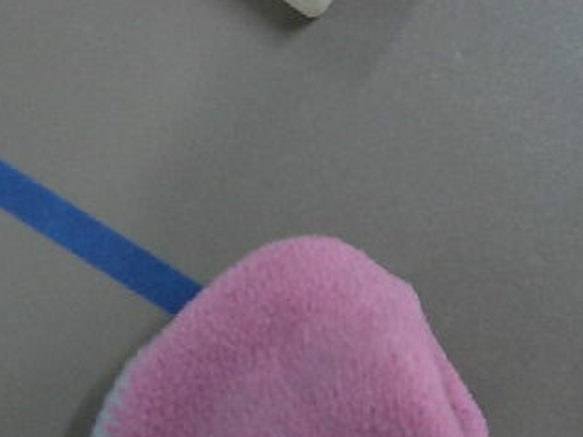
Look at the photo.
* **depth reading for the spot at pixel [74, 373]:** 220 mm
* **the spot at pixel [501, 105] distance from the spot at pixel [105, 241]:** 106 mm
* **the spot at pixel [298, 177] camera range:** 217 mm
